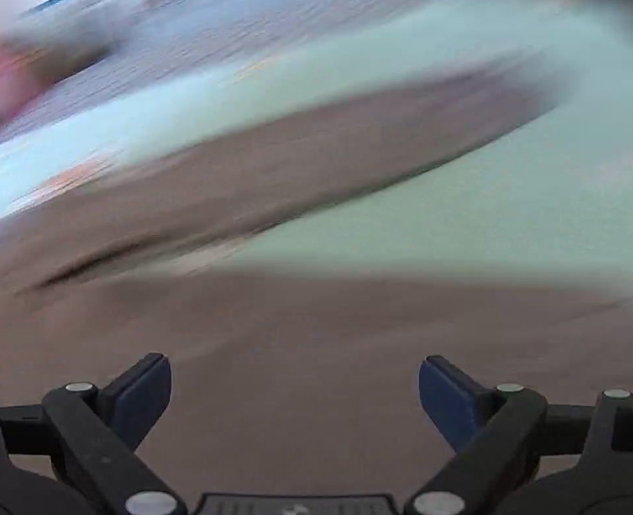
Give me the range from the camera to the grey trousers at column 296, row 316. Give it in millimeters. The range from the camera to the grey trousers at column 296, row 316 is 295 millimeters.
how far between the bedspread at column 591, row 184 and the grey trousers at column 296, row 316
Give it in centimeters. The 3D distance between the bedspread at column 591, row 184 and the grey trousers at column 296, row 316 comes to 24 centimeters.
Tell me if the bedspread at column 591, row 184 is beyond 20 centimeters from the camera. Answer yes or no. Yes
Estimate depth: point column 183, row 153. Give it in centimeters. From where the picture was taken, point column 183, row 153 is about 58 centimeters away.
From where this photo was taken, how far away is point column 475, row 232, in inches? Point column 475, row 232 has a depth from the camera of 12 inches.
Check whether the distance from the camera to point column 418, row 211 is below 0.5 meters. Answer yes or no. Yes
